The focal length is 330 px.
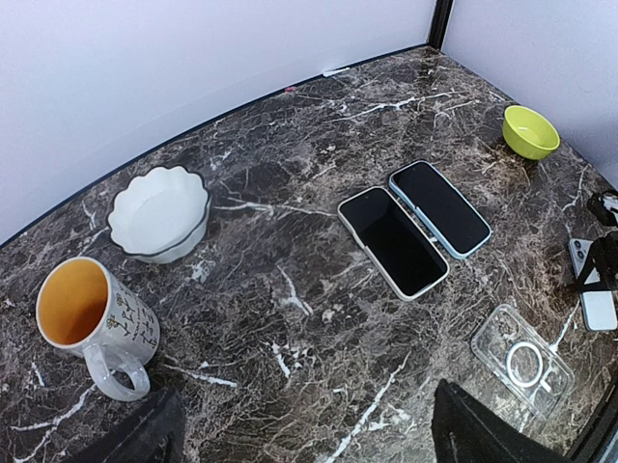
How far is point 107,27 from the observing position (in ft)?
1.10

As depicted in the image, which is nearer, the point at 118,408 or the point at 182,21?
the point at 118,408

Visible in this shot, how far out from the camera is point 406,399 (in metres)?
0.30

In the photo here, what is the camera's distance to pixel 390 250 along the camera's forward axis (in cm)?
38.2

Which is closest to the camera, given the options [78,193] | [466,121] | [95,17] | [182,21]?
[95,17]

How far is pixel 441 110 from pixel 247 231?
41.8 cm

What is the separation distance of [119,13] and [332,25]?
1.280ft

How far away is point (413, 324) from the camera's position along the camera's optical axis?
1.126 feet

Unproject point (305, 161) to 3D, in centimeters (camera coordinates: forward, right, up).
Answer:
(47.4, 0.6, 10.3)

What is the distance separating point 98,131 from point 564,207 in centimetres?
75.8

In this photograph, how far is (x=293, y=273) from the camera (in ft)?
1.25

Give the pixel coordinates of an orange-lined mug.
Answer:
(92,318)

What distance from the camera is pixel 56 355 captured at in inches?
12.59

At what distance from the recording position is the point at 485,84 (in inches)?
23.90

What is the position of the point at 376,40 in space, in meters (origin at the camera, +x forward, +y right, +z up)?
(0.639, 0.166, 0.429)

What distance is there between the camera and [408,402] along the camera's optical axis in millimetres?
298

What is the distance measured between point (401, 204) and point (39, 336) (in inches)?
20.63

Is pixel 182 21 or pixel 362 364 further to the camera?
pixel 182 21
